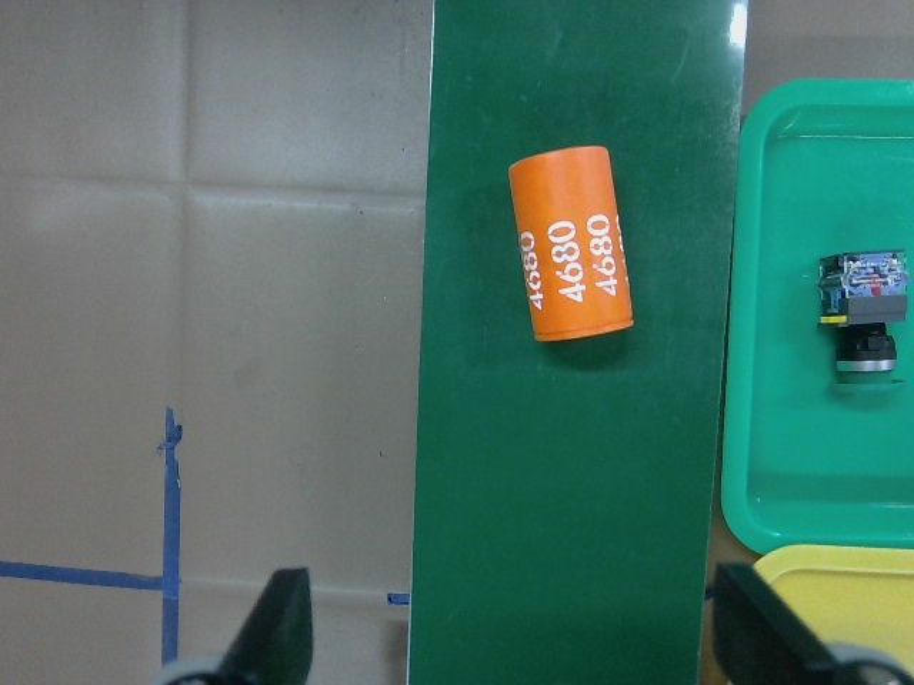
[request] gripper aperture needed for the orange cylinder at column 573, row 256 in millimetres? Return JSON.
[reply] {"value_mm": 46}
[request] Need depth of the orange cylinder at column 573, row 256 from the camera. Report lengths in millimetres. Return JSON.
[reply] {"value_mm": 291}
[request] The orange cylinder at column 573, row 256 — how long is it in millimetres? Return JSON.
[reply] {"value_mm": 83}
